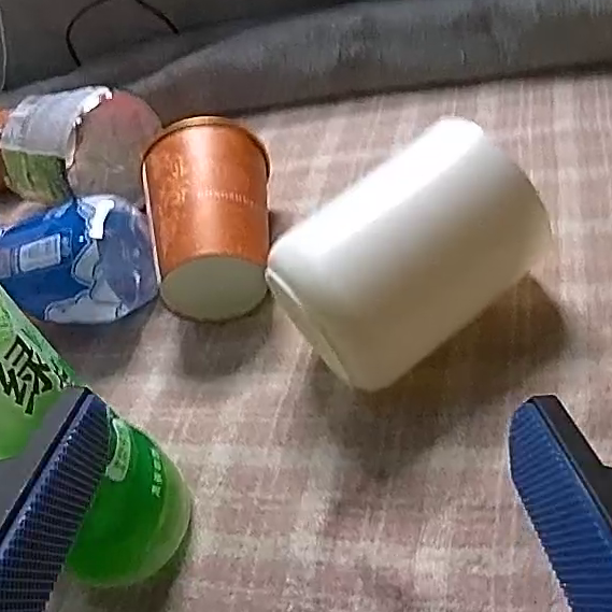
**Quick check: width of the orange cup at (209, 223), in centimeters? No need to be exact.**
6 centimeters

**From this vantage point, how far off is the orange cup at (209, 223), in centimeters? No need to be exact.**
30 centimeters

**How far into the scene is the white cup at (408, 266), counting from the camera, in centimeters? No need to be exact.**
23 centimeters

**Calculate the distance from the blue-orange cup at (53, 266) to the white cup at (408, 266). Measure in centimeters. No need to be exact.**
18 centimeters

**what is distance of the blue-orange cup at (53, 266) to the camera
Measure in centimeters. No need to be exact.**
31 centimeters

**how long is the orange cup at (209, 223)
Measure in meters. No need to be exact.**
0.10 meters

